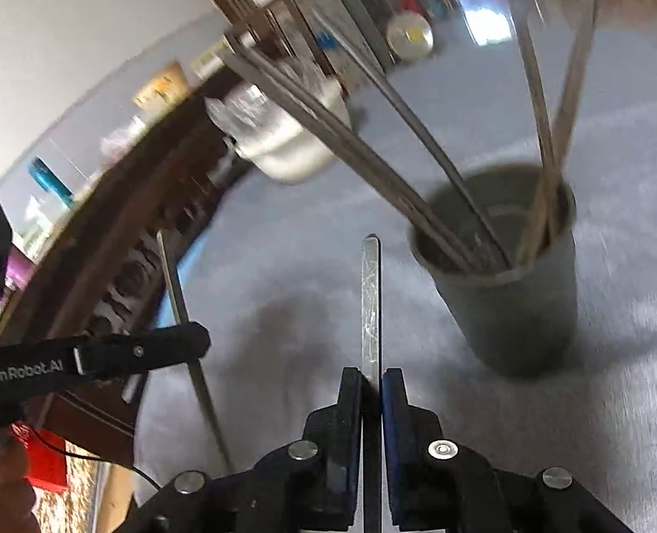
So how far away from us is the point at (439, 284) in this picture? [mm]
About 172mm.
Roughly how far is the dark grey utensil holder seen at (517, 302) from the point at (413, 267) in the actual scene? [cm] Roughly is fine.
Roughly 16cm.
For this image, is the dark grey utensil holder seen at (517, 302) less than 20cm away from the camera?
Yes.
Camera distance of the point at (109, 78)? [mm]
The point at (109, 78) sits about 1410mm away.
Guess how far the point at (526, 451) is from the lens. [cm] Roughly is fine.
The camera is 16cm from the point at (526, 451).
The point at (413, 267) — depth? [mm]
That's 305mm.
